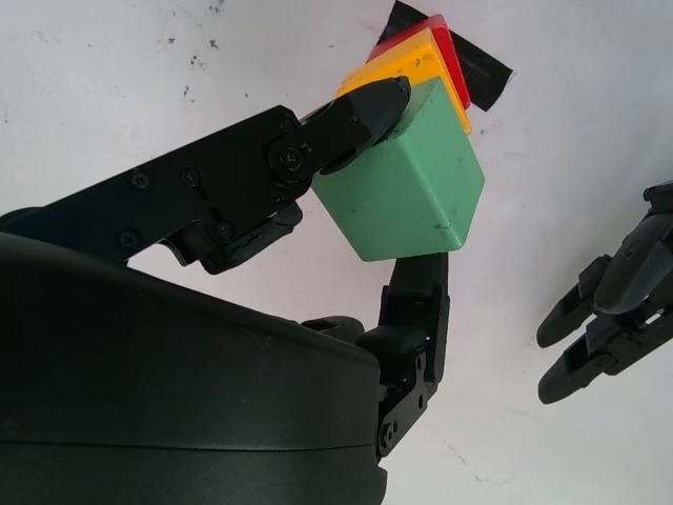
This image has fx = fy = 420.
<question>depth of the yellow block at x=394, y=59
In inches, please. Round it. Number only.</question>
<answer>7</answer>
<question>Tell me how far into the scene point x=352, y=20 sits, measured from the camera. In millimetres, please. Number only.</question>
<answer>262</answer>
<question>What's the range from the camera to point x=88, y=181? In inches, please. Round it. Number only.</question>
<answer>14</answer>
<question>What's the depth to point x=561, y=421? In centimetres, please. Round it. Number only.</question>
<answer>48</answer>
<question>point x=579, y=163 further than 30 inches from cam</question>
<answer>No</answer>
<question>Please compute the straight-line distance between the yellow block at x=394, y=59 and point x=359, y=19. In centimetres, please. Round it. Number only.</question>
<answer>10</answer>
